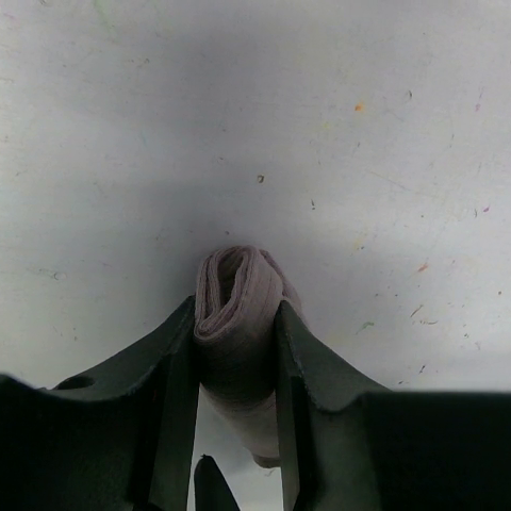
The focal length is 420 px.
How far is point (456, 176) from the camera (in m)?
0.183
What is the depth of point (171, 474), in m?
0.087
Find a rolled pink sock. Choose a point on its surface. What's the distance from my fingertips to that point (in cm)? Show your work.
Where the fingertips would meet: at (240, 307), depth ≈ 14.9 cm
Rolled pink sock: at (236, 279), depth ≈ 13.4 cm
Ahead = object depth - fingertip depth = 13.4 - 14.9 = -1.5 cm
Right of the fingertips ≈ -0.1 cm
Down from the fingertips ≈ -1.1 cm
Distance = sqrt(ahead^2 + right^2 + down^2) = sqrt((-1.5)^2 + (-0.1)^2 + (-1.1)^2) = 1.9 cm
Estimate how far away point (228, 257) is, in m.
0.148
